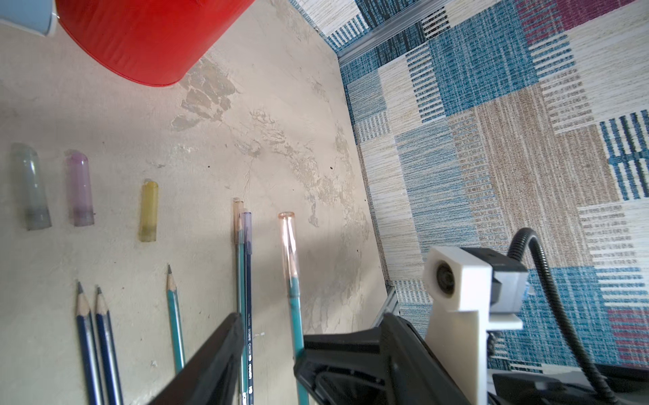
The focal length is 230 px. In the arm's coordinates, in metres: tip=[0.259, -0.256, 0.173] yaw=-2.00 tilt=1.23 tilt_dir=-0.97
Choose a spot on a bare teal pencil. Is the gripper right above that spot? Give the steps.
Bare teal pencil: at (172, 293)
Spot straight below the gripper: (144, 323)
Error right in the image ~ 0.013 m
Error up in the image ~ 0.021 m
Image right, in the arm's axes = (cos(yaw), sin(yaw)) = (cos(-2.00), sin(-2.00)) = (-0.416, -0.909)
Image up, in the arm's axes = (-sin(yaw), cos(yaw)) = (0.909, -0.416)
Move = error right * image right + error up * image up = 0.013 * (-0.416, -0.909) + 0.021 * (0.909, -0.416) = (0.014, -0.021) m
Goal = tip + move = (0.259, -0.256) + (0.014, -0.021) = (0.273, -0.277) m
Distance to move = sqrt(0.014**2 + (-0.021)**2) = 0.025 m
Lined up (within 0.02 m)? 0.025 >= 0.02, so no
